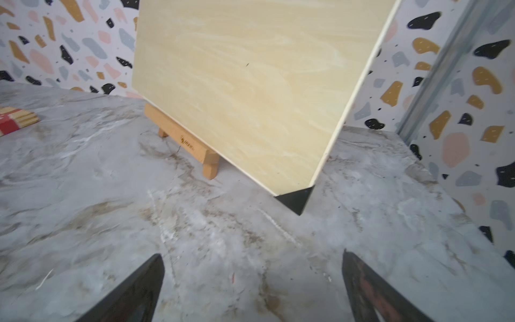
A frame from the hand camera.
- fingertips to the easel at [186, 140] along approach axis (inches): 7.1
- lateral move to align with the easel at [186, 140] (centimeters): left: 9.9
